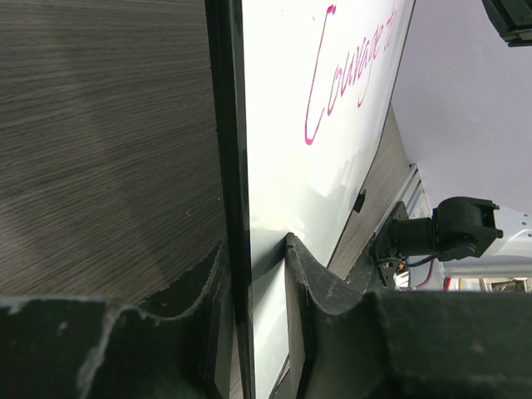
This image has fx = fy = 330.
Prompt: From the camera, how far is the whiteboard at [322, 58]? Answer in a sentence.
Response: That's 12.7 cm.

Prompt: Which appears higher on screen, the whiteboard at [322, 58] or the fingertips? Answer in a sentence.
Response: The whiteboard at [322, 58] is higher in the picture.

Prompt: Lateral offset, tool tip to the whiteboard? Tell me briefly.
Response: Estimate: 2.5 cm right.

